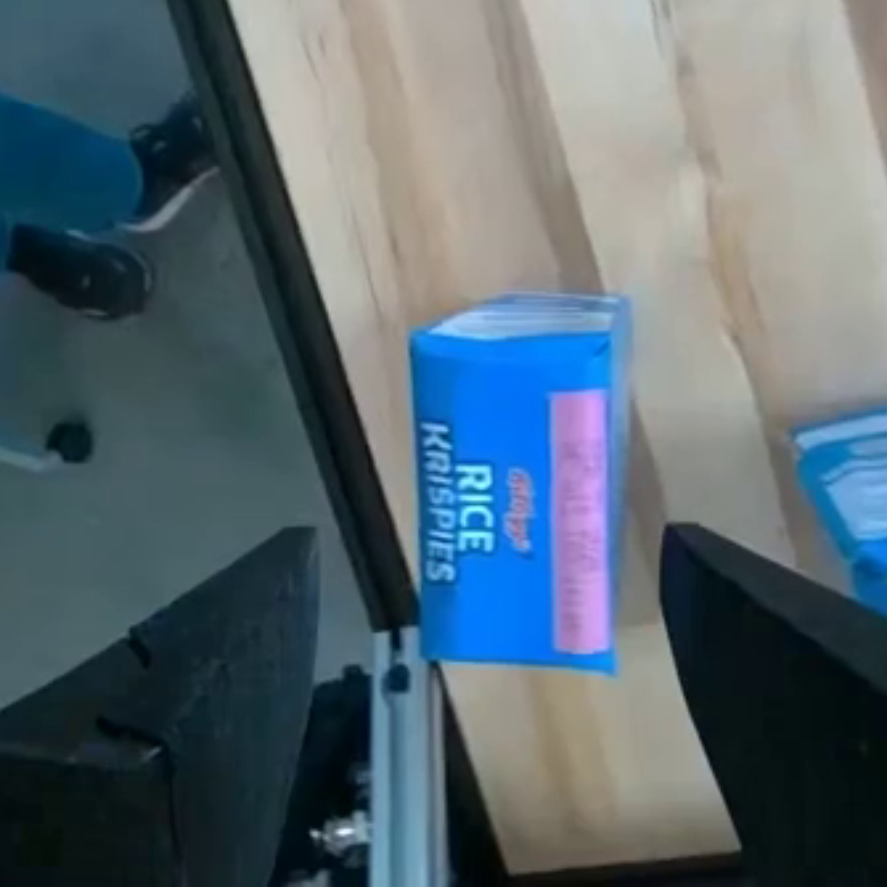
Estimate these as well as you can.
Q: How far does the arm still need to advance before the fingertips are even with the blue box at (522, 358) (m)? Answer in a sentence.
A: The remaining forward travel before the fingers are even with the blue box at (522, 358) is 0.064m.
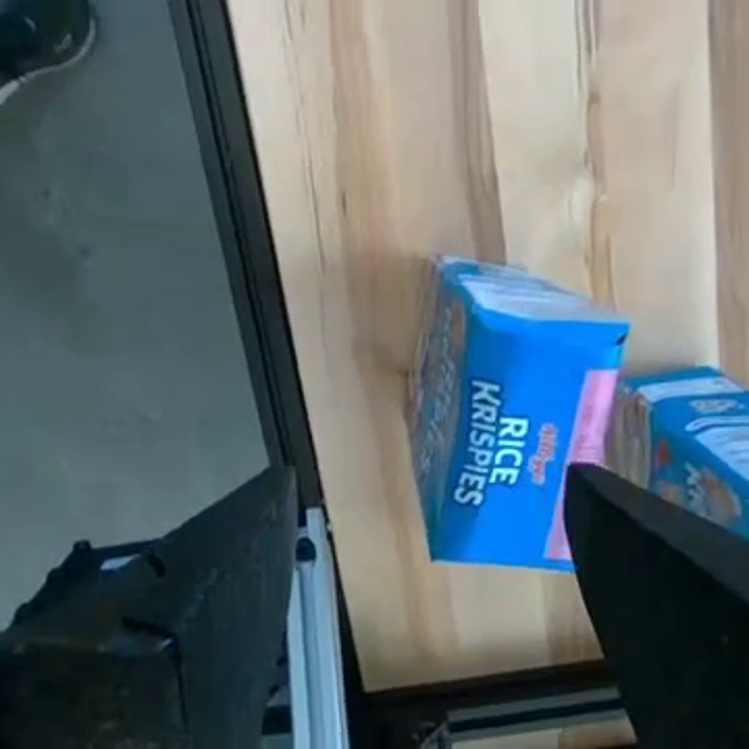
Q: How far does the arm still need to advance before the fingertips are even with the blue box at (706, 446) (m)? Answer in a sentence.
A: The remaining forward travel before the fingers are even with the blue box at (706, 446) is 0.098m.
